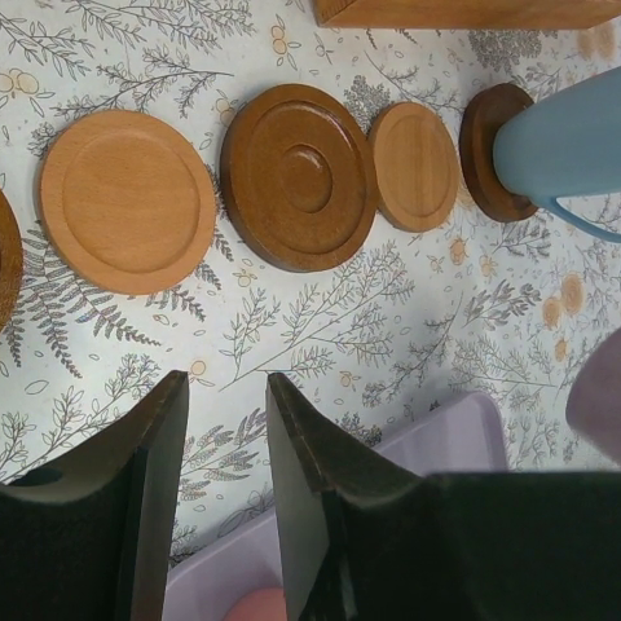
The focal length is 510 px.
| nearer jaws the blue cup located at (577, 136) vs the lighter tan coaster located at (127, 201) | the lighter tan coaster |
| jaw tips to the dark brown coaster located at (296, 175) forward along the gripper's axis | 0.172 m |
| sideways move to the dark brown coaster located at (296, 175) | 0.039 m right |
